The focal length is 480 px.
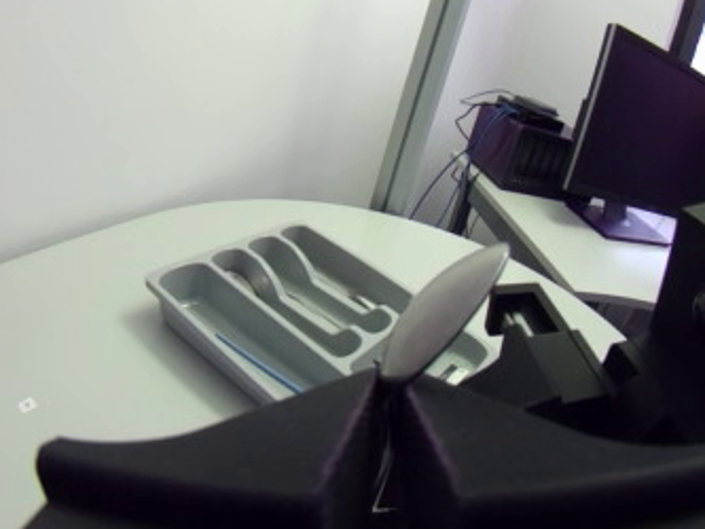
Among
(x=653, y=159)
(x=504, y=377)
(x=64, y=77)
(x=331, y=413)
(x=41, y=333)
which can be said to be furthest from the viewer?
(x=653, y=159)

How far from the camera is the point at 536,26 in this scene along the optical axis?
1.78 meters

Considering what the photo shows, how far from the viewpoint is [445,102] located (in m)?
1.53

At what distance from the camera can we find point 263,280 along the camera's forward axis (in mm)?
624

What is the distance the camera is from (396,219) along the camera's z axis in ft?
3.20

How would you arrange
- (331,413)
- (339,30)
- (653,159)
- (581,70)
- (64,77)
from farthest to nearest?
1. (581,70)
2. (653,159)
3. (339,30)
4. (64,77)
5. (331,413)

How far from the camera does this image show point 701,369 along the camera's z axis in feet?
0.31

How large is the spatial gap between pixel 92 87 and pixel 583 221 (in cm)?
125.6

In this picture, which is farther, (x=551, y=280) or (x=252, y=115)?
(x=551, y=280)

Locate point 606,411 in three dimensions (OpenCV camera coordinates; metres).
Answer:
(0.068, 0.041, 0.113)

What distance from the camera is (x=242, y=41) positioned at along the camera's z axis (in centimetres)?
75.7

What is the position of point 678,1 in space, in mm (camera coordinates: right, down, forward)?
(1385, -1135, 1480)

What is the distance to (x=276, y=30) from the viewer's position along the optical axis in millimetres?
804

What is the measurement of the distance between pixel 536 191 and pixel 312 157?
27.06 inches

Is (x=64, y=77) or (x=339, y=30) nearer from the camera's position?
(x=64, y=77)

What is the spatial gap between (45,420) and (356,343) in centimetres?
35.7

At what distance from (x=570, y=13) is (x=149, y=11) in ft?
5.88

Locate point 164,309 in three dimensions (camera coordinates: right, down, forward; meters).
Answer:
(-0.226, 0.055, 0.543)

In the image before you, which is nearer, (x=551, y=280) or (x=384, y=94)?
(x=551, y=280)

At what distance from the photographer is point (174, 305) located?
1.647ft

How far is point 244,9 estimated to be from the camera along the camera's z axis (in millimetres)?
725

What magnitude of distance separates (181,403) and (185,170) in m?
0.48

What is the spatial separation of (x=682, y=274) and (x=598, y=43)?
2.11 metres
